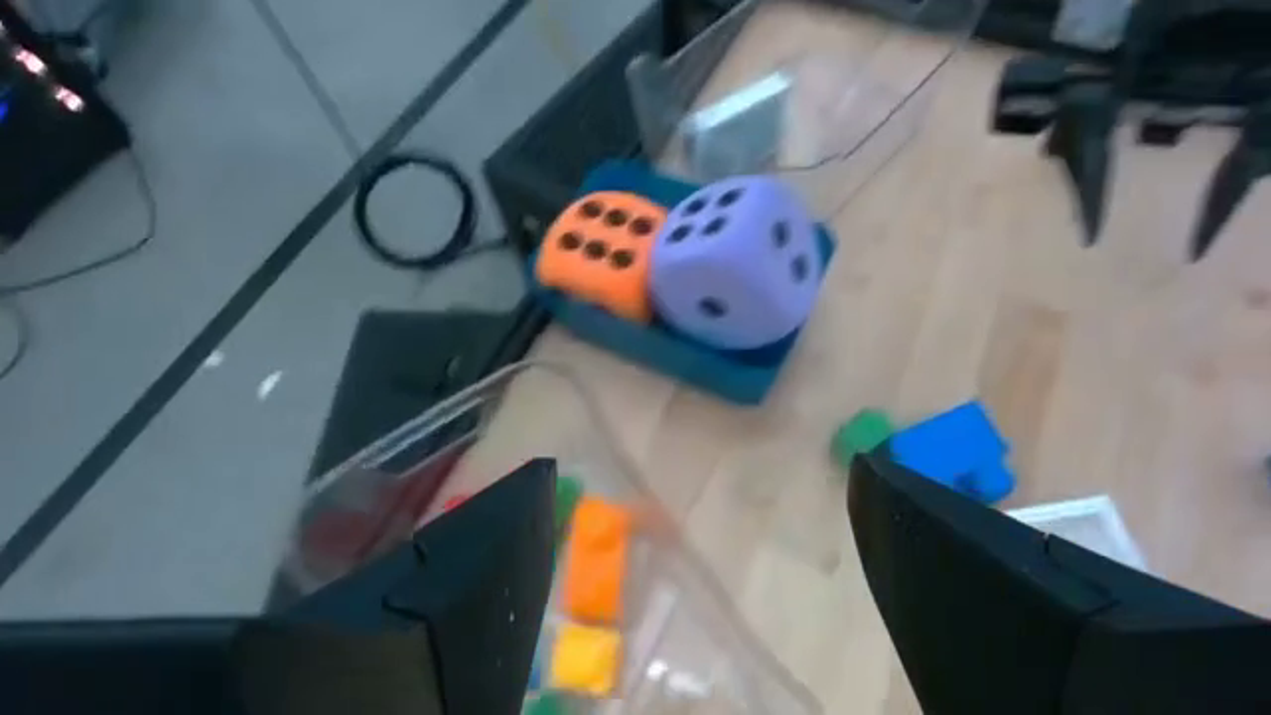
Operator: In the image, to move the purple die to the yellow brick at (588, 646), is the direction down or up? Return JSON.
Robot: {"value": "down"}
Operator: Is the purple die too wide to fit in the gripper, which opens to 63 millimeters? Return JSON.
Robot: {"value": true}
